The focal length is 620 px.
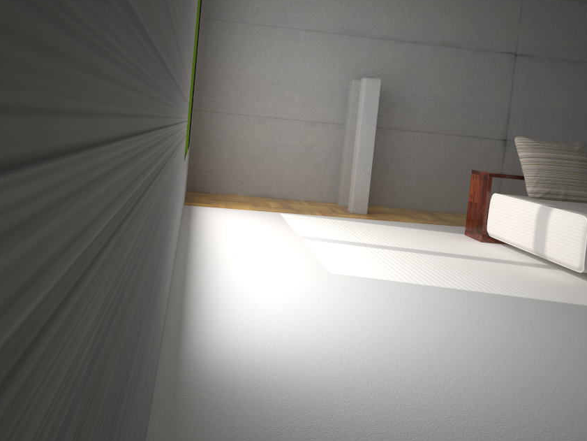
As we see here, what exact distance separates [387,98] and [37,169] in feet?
27.8

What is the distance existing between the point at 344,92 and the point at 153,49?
769 cm

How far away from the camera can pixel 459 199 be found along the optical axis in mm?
8889

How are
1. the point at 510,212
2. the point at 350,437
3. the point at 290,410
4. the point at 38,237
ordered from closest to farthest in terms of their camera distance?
the point at 38,237, the point at 350,437, the point at 290,410, the point at 510,212

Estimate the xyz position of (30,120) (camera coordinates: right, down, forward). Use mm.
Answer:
(-118, -44, 269)

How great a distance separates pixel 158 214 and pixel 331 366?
1.47 m

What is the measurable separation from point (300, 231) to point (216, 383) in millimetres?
3628

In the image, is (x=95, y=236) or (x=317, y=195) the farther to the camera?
(x=317, y=195)

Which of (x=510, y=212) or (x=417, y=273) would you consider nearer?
(x=417, y=273)

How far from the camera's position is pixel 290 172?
27.7ft

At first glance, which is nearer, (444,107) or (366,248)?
(366,248)

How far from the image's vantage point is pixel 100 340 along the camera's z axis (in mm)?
593

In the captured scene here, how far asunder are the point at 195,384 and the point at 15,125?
2.23m

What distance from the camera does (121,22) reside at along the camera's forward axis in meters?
0.53

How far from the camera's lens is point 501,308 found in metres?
3.93

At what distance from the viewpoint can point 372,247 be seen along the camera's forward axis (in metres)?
5.52

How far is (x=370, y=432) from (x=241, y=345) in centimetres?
84

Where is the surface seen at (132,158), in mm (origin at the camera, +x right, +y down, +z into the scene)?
(-193, -74, 729)

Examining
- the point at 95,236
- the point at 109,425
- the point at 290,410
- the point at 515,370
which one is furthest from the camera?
the point at 515,370

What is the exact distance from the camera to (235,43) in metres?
8.06

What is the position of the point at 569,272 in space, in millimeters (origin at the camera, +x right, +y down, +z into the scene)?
(2306, 429, 5301)

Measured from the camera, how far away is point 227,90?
8137mm

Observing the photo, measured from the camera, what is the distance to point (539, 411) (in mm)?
2468
